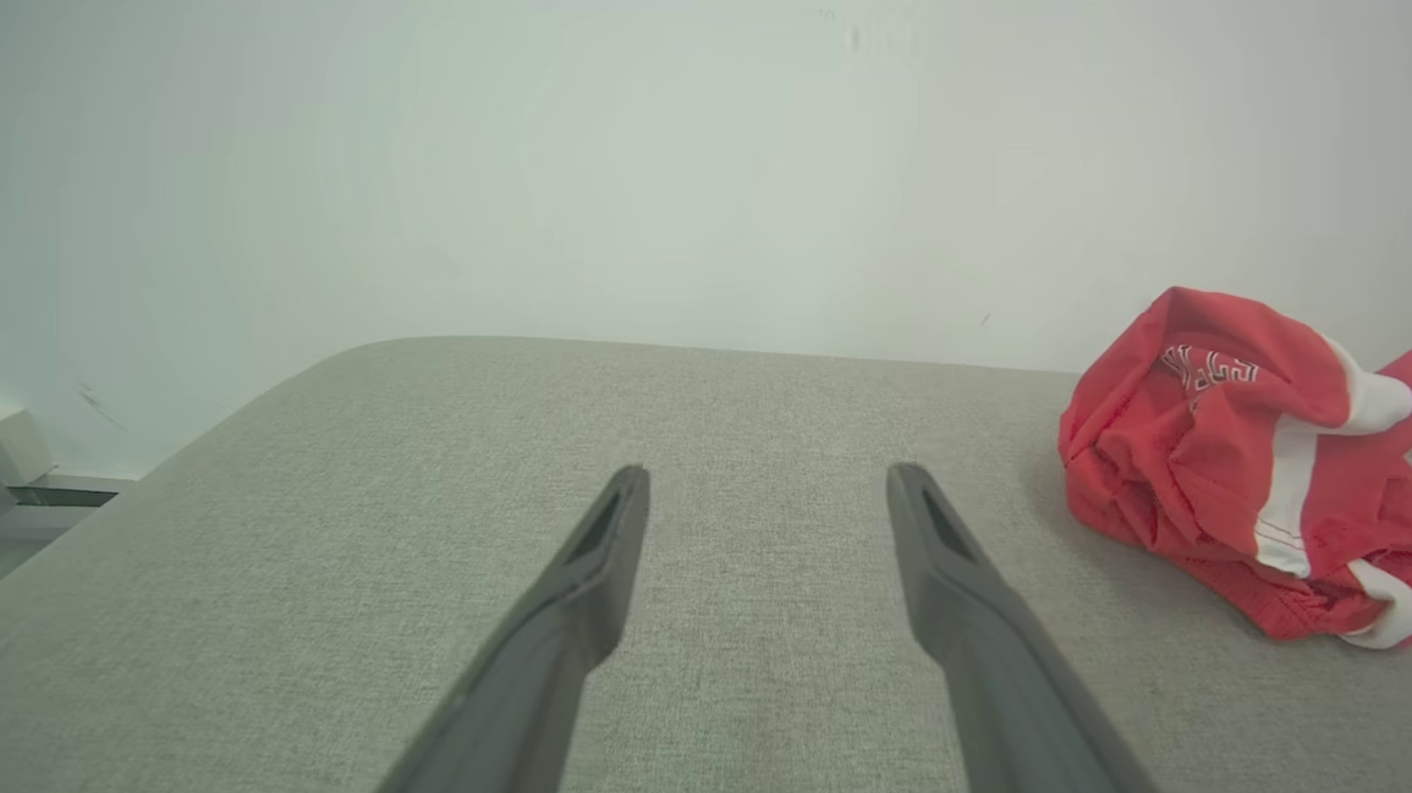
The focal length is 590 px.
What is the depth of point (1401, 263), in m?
0.64
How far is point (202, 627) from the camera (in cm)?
22.3
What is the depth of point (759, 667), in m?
0.22
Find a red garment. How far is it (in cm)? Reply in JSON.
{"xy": [1235, 441], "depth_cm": 21.7}
